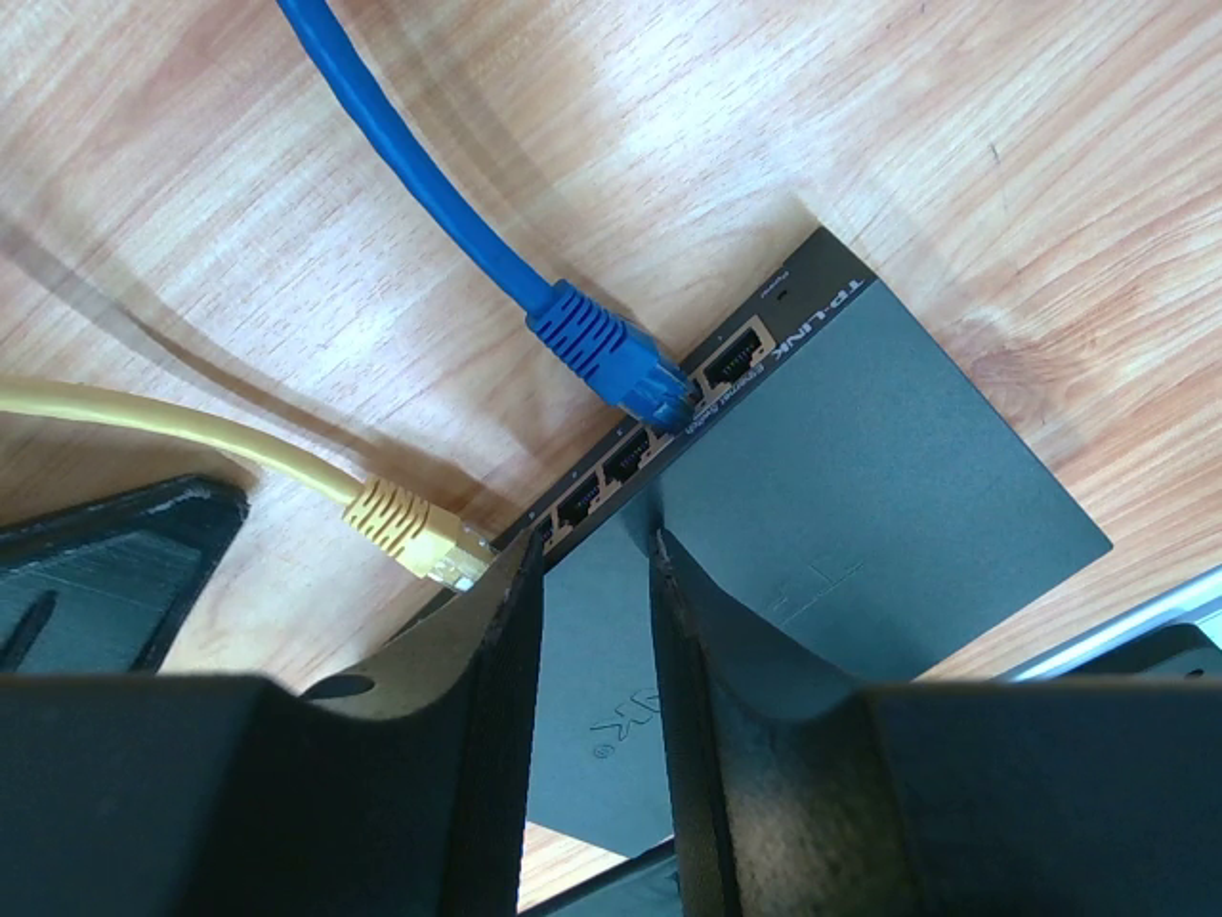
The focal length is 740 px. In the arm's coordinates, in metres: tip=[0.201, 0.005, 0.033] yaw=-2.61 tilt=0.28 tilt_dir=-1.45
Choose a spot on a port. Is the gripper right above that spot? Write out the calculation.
Port: pixel (575, 507)
Spot straight below the gripper: (597, 556)
Gap right in the picture ≈ -0.002 m
Gap up in the picture ≈ 0.004 m
Picture right, in the arm's axes = (cos(yaw), sin(yaw)) = (cos(-2.61), sin(-2.61)) = (-0.862, -0.507)
Picture up, in the arm's axes = (-sin(yaw), cos(yaw)) = (0.507, -0.862)
Move = gap right × picture right + gap up × picture up = -0.002 × (-0.862, -0.507) + 0.004 × (0.507, -0.862) = (0.004, -0.002) m
New position = tip + move = (0.201, 0.005) + (0.004, -0.002) = (0.205, 0.003) m
Distance to move = √(0.004² + (-0.002)²) = 0.004 m
Lined up (within 0.02 m)? 0.004 < 0.02, so yes
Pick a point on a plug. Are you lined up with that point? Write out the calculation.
Plug: pixel (600, 344)
Spot straight below the gripper: (597, 556)
Gap right in the picture ≈ 0.002 m
Gap up in the picture ≈ 0.043 m
Picture right, in the arm's axes = (cos(yaw), sin(yaw)) = (cos(-2.61), sin(-2.61)) = (-0.862, -0.507)
Picture up, in the arm's axes = (-sin(yaw), cos(yaw)) = (0.507, -0.862)
Move = gap right × picture right + gap up × picture up = 0.002 × (-0.862, -0.507) + 0.043 × (0.507, -0.862) = (0.020, -0.038) m
New position = tip + move = (0.201, 0.005) + (0.020, -0.038) = (0.221, -0.033) m
Distance to move = √(0.020² + (-0.038)²) = 0.043 m
Lined up (within 0.02 m)? 0.043 ≥ 0.02, so no
